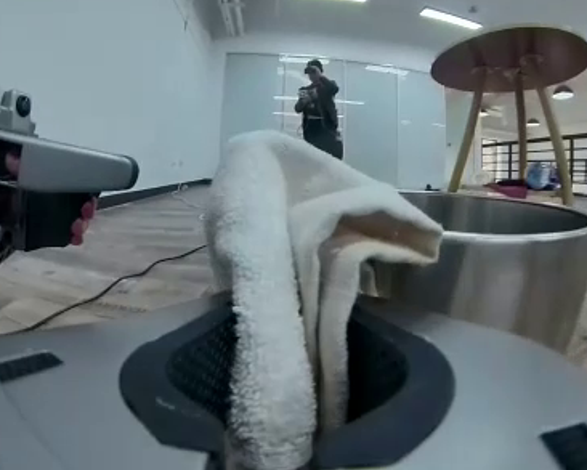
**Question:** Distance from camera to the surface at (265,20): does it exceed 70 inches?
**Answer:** yes

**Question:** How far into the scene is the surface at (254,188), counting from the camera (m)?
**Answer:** about 0.098 meters

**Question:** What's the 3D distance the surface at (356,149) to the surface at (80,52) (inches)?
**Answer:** about 157.3 inches

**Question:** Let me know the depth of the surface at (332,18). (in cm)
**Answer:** about 317.8 centimeters

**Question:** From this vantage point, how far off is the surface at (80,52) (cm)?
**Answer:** about 85.1 centimeters

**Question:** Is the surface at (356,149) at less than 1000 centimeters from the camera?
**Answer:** yes

